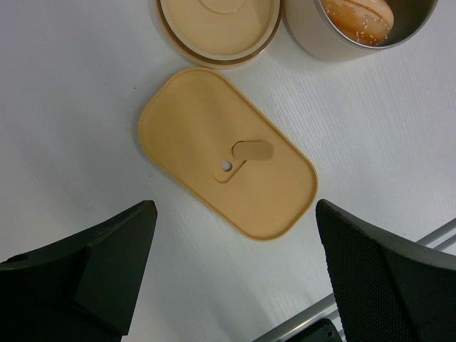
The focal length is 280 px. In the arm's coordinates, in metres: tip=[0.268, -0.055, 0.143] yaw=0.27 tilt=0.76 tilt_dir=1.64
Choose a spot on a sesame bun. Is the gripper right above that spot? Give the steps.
Sesame bun: pixel (356, 17)
Spot straight below the gripper: (211, 175)
Offset right in the image ~ 0.113 m
Offset up in the image ~ 0.131 m
Image right, in the arm's axes = (cos(yaw), sin(yaw)) = (cos(0.27), sin(0.27)) = (0.964, 0.267)
Image up, in the arm's axes = (-sin(yaw), cos(yaw)) = (-0.267, 0.964)
Move = offset right * image right + offset up * image up = 0.113 * (0.964, 0.267) + 0.131 * (-0.267, 0.964) = (0.074, 0.156) m
Goal = tip + move = (0.268, -0.055) + (0.074, 0.156) = (0.342, 0.101) m
Length of the move = sqrt(0.074**2 + 0.156**2) = 0.173 m
Lined up (within 0.02 m)? 0.173 >= 0.02, so no
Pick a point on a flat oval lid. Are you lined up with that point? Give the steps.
Flat oval lid: pixel (228, 152)
Spot straight below the gripper: (211, 175)
Offset right in the image ~ 0.017 m
Offset up in the image ~ 0.021 m
Image right, in the arm's axes = (cos(yaw), sin(yaw)) = (cos(0.27), sin(0.27)) = (0.964, 0.267)
Image up, in the arm's axes = (-sin(yaw), cos(yaw)) = (-0.267, 0.964)
Move = offset right * image right + offset up * image up = 0.017 * (0.964, 0.267) + 0.021 * (-0.267, 0.964) = (0.011, 0.025) m
Goal = tip + move = (0.268, -0.055) + (0.011, 0.025) = (0.279, -0.030) m
Length of the move = sqrt(0.011**2 + 0.025**2) = 0.027 m
Lined up (within 0.02 m)? 0.027 >= 0.02, so no
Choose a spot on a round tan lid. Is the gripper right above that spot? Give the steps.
Round tan lid: pixel (217, 29)
Spot straight below the gripper: (211, 175)
Offset right in the image ~ 0.007 m
Offset up in the image ~ 0.132 m
Image right, in the arm's axes = (cos(yaw), sin(yaw)) = (cos(0.27), sin(0.27)) = (0.964, 0.267)
Image up, in the arm's axes = (-sin(yaw), cos(yaw)) = (-0.267, 0.964)
Move = offset right * image right + offset up * image up = 0.007 * (0.964, 0.267) + 0.132 * (-0.267, 0.964) = (-0.028, 0.129) m
Goal = tip + move = (0.268, -0.055) + (-0.028, 0.129) = (0.240, 0.074) m
Length of the move = sqrt((-0.028)**2 + 0.129**2) = 0.132 m
Lined up (within 0.02 m)? 0.132 >= 0.02, so no
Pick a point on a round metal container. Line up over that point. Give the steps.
Round metal container: pixel (306, 36)
Spot straight below the gripper: (211, 175)
Offset right in the image ~ 0.087 m
Offset up in the image ~ 0.125 m
Image right, in the arm's axes = (cos(yaw), sin(yaw)) = (cos(0.27), sin(0.27)) = (0.964, 0.267)
Image up, in the arm's axes = (-sin(yaw), cos(yaw)) = (-0.267, 0.964)
Move = offset right * image right + offset up * image up = 0.087 * (0.964, 0.267) + 0.125 * (-0.267, 0.964) = (0.050, 0.144) m
Goal = tip + move = (0.268, -0.055) + (0.050, 0.144) = (0.318, 0.089) m
Length of the move = sqrt(0.050**2 + 0.144**2) = 0.152 m
Already lined up (within 0.02 m)? 0.152 >= 0.02, so no
